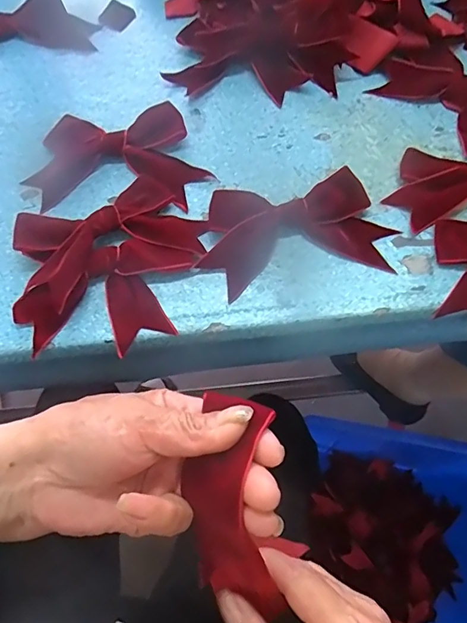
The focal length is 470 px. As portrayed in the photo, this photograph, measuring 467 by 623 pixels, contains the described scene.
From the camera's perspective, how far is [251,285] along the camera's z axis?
345mm

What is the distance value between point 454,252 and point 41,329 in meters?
0.31

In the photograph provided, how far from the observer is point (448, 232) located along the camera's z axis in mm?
360

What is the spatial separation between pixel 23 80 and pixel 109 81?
8.2 centimetres

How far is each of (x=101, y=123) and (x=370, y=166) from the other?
23.5 centimetres

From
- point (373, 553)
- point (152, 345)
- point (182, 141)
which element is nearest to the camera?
point (152, 345)

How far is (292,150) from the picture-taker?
1.315 feet

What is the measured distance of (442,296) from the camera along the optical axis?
0.34 meters

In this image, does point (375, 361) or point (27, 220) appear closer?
point (27, 220)

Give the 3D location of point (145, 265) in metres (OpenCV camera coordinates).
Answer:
(-0.065, -0.034, 0.346)

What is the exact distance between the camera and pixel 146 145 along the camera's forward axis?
391 mm

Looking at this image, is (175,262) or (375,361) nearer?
(175,262)

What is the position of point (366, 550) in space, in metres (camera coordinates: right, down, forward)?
(0.244, 0.438, 0.856)

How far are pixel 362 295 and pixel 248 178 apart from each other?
0.450 ft

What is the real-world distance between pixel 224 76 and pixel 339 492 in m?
0.76

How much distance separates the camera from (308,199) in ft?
1.21

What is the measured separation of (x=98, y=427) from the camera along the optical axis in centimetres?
21.7

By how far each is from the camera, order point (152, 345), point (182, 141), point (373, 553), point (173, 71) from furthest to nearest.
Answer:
point (373, 553)
point (173, 71)
point (182, 141)
point (152, 345)

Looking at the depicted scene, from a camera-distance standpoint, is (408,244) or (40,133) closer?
(408,244)

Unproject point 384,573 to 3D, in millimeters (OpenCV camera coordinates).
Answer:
(272, 472, 842)

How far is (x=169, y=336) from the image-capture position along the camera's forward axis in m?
0.33

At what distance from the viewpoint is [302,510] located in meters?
0.89

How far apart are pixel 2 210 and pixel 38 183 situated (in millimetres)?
36
